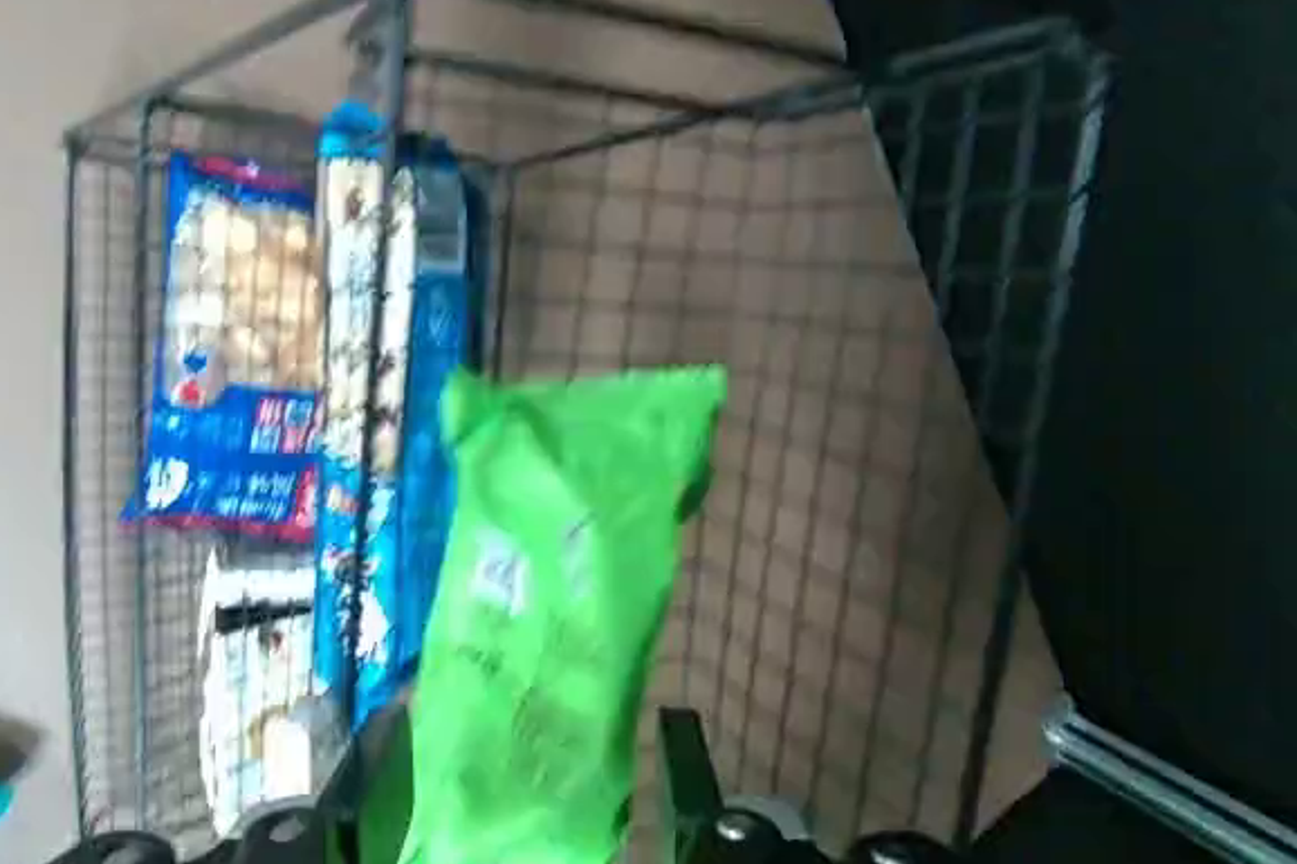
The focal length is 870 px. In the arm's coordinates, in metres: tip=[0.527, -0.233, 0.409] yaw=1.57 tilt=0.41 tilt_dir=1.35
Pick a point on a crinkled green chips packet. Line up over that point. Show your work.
Crinkled green chips packet: pixel (586, 470)
Where the gripper would land: (459, 626)
Offset right in the image ≈ 0.030 m
Offset up in the image ≈ 0.036 m
Image right, in the arm's axes = (cos(yaw), sin(yaw)) = (cos(1.57), sin(1.57)) = (0.001, 1.000)
Image up, in the arm's axes = (-sin(yaw), cos(yaw)) = (-1.000, 0.001)
Move = offset right × image right + offset up × image up = 0.030 × (0.001, 1.000) + 0.036 × (-1.000, 0.001) = (-0.036, 0.030) m
Target = tip + move = (0.527, -0.233) + (-0.036, 0.030) = (0.491, -0.203) m
Distance to move = √((-0.036)² + 0.030²) = 0.047 m
Lined up already (within 0.02 m)? 0.047 ≥ 0.02, so no
